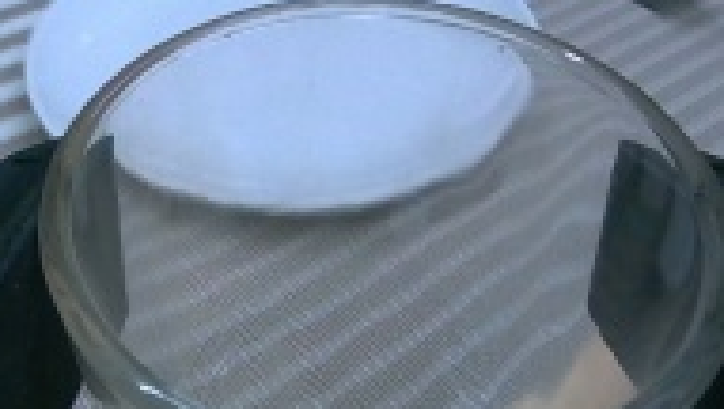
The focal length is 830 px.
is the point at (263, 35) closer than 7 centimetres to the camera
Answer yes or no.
no
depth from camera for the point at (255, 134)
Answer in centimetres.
11.7 centimetres
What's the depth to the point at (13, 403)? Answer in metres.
0.074 metres
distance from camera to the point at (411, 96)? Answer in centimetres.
12.1 centimetres
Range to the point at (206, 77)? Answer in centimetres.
10.4 centimetres
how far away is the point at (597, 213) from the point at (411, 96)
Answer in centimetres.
3.3 centimetres
